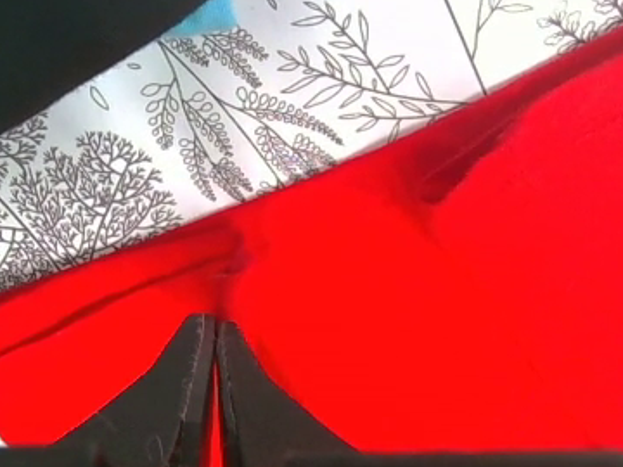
How far does the camera sit from pixel 383,210?
A. 6.9 in
B. 11.4 in
Answer: A
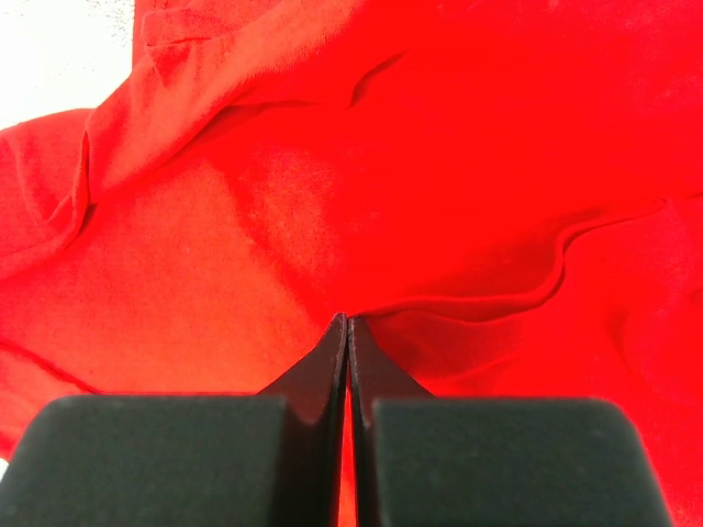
How far does the camera sit from pixel 37,112?
A. 10.6 in
B. 5.2 in
Answer: A
